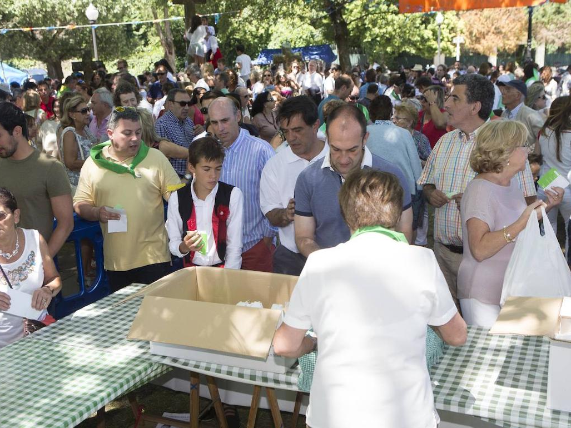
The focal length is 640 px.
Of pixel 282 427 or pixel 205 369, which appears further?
pixel 282 427

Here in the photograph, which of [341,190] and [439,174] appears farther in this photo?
[439,174]

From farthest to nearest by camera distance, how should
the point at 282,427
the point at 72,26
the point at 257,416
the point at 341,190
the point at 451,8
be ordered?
1. the point at 72,26
2. the point at 451,8
3. the point at 257,416
4. the point at 282,427
5. the point at 341,190

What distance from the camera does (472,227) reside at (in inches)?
122

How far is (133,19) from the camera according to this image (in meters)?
39.4

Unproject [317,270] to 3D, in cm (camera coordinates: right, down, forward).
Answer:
(10, 17, 193)

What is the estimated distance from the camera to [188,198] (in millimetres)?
3759

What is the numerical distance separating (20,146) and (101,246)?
1.52 meters

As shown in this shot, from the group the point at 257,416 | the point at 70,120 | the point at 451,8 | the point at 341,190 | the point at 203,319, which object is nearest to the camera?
the point at 341,190

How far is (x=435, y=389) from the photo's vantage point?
2.42 meters

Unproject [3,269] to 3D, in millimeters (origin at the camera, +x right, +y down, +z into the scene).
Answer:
(-1451, 288, 3271)

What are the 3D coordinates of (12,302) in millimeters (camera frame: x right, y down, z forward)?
(-1331, 432, 3099)

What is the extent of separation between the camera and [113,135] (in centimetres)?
413

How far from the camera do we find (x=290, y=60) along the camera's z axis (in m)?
21.2

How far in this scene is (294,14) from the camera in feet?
88.0

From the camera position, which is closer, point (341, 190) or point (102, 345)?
point (341, 190)

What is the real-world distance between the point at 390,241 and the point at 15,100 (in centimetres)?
926

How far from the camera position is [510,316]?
2.57 m

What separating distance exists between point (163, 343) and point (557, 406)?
1.55 meters

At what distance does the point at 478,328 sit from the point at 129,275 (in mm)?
2377

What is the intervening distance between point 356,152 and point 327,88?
13.1 meters

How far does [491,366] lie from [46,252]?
7.71ft

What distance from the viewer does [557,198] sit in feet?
10.8
